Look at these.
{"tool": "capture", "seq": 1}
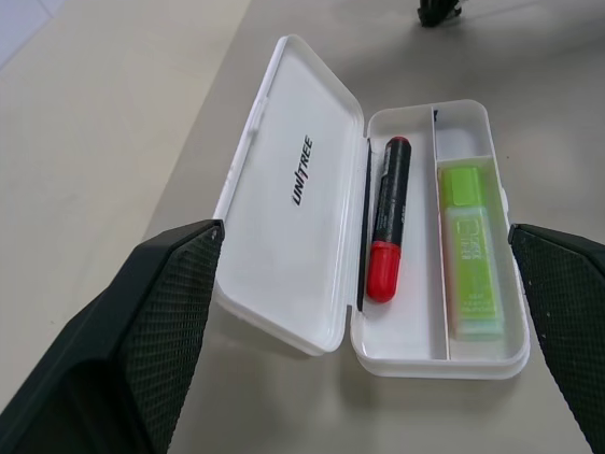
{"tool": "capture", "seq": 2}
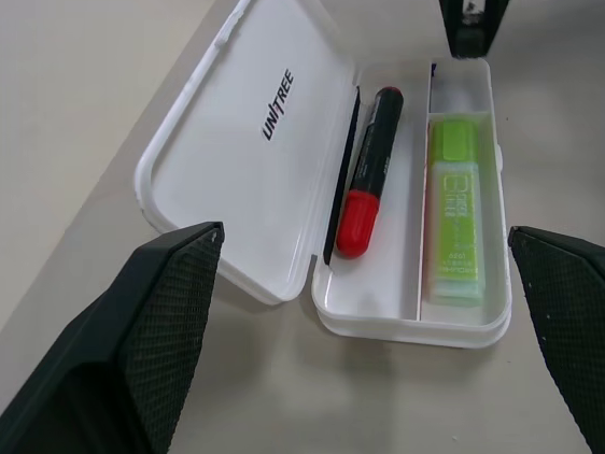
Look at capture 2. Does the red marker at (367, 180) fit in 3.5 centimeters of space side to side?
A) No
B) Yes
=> B
